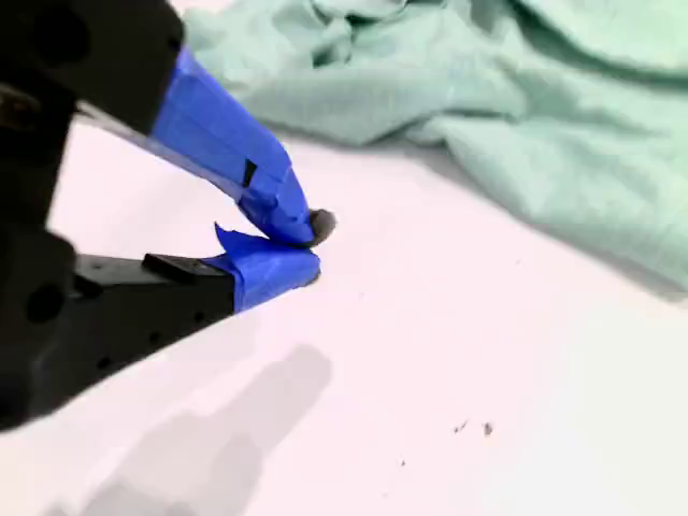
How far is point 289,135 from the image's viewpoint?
226 mm

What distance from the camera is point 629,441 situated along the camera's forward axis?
0.125m

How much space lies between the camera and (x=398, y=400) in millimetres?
138

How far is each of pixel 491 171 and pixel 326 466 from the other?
12.8 centimetres

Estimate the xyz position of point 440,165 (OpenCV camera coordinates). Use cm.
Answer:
(3.1, -4.0, 20.1)

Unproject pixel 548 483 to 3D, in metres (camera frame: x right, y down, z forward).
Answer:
(0.046, 0.066, 0.121)

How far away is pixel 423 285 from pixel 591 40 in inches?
6.36

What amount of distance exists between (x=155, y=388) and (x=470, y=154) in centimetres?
14.7

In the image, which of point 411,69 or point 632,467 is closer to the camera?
point 632,467

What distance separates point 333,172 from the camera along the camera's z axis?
0.205 metres

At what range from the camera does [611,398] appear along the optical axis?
132mm

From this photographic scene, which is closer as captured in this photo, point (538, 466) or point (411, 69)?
point (538, 466)

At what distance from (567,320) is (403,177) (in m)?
0.091

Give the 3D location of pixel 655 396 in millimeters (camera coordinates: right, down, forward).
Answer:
(79, 45, 131)

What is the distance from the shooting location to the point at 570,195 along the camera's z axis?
0.561ft

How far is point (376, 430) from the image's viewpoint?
134 millimetres

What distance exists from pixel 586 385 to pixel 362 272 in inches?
3.16

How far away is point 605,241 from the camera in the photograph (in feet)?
0.530

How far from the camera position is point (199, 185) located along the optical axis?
0.683 feet

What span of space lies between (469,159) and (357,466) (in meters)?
0.129
